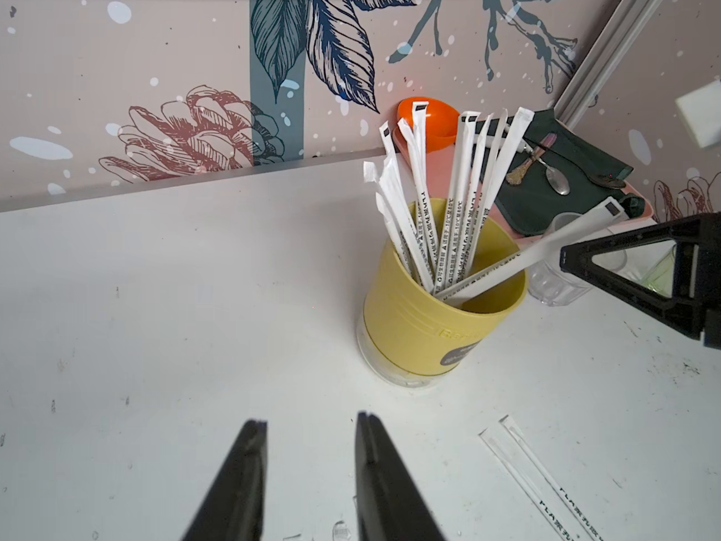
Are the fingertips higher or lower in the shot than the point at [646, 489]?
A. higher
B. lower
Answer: A. higher
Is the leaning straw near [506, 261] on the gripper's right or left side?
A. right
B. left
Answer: A. right
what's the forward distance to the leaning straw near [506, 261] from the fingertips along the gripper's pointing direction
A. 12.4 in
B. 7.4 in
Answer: B. 7.4 in
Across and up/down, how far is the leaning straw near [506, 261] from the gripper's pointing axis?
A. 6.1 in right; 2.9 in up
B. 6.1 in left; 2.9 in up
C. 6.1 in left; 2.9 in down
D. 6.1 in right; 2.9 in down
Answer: D. 6.1 in right; 2.9 in down
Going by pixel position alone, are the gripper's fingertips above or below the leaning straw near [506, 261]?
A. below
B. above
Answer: A. below
